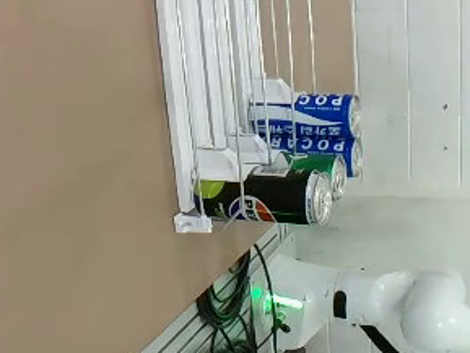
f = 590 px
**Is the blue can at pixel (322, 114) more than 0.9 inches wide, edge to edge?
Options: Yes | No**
Yes

